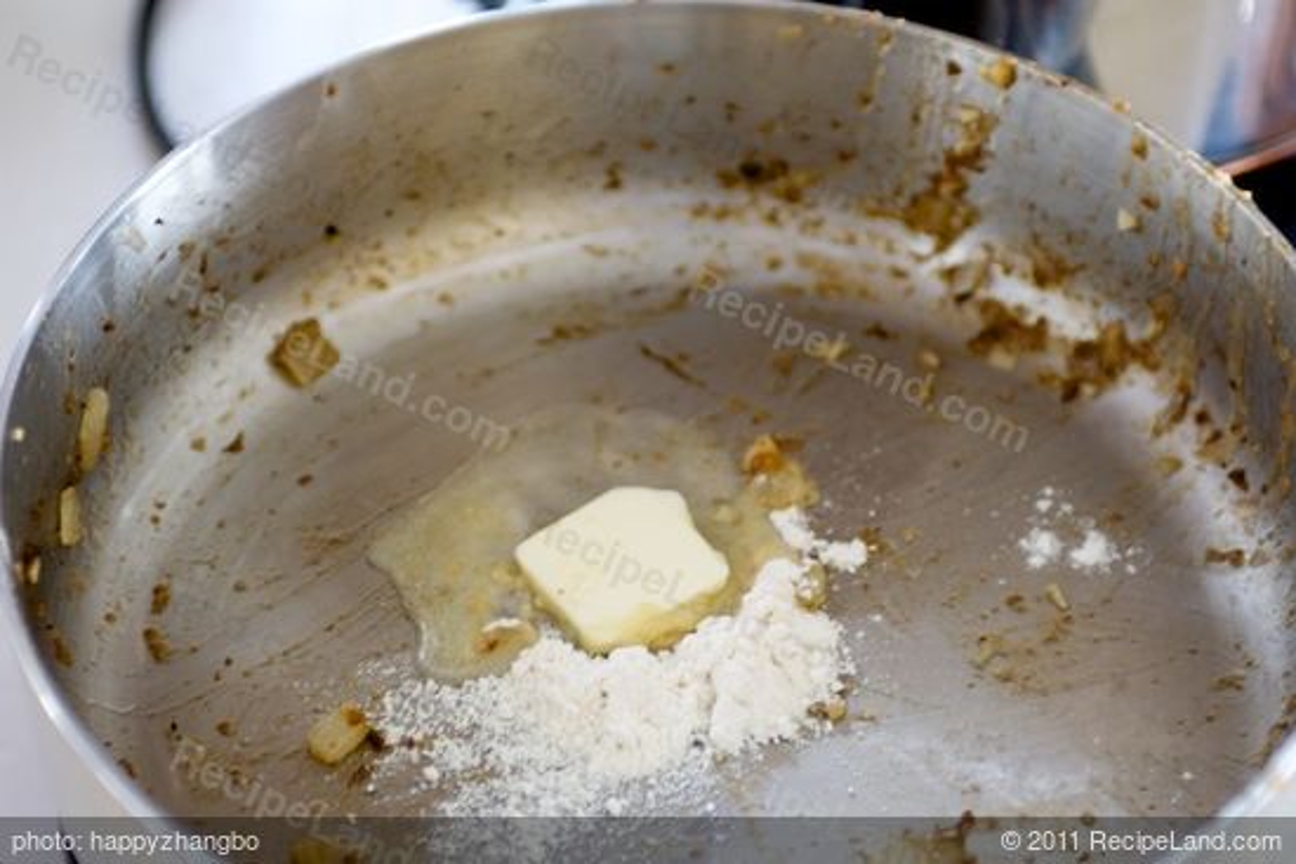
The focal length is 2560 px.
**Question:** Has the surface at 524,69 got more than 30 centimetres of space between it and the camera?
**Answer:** Yes

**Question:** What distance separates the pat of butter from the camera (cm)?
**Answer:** About 50.9 centimetres

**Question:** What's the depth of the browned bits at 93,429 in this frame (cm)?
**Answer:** About 52.7 centimetres

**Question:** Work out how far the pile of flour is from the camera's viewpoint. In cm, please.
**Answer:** About 49.0 centimetres

